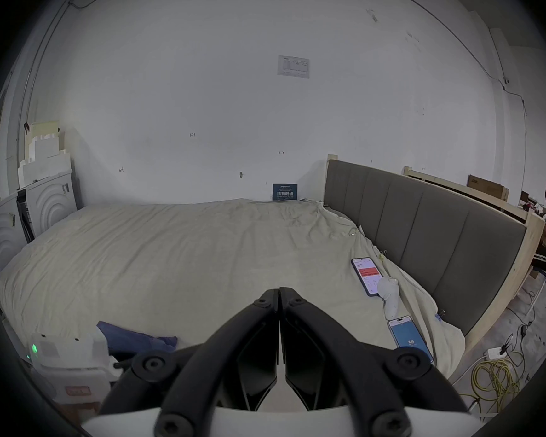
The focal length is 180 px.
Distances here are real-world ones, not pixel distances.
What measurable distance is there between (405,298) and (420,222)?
21.9 centimetres

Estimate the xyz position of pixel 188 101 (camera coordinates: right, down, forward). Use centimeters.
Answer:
(-57.8, -77.2, 95.0)

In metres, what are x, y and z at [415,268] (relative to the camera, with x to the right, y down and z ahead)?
(0.414, 0.151, 0.401)

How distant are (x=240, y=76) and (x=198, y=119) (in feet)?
1.329

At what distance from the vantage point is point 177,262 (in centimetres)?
54.3

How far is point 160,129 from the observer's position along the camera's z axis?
99.2 centimetres

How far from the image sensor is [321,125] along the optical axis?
1.111 m

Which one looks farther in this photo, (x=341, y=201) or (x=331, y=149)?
(x=331, y=149)

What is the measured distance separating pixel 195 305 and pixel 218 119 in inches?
42.70

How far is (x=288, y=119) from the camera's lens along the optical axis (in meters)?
1.077

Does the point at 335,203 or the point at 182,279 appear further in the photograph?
the point at 335,203

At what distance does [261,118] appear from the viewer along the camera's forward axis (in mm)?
1057

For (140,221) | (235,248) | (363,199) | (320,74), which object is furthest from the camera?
(320,74)

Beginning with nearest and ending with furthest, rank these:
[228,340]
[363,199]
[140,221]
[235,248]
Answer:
[228,340] < [235,248] < [363,199] < [140,221]

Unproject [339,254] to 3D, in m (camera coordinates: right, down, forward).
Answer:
(0.234, 0.129, 0.597)

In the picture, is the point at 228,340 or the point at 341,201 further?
the point at 341,201

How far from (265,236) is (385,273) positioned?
47.3 cm

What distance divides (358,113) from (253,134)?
2.636 feet

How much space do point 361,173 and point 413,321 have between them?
631mm

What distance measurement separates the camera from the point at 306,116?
3.539 ft

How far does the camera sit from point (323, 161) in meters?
1.211

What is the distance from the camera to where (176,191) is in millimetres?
1171

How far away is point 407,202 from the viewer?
45.3 centimetres
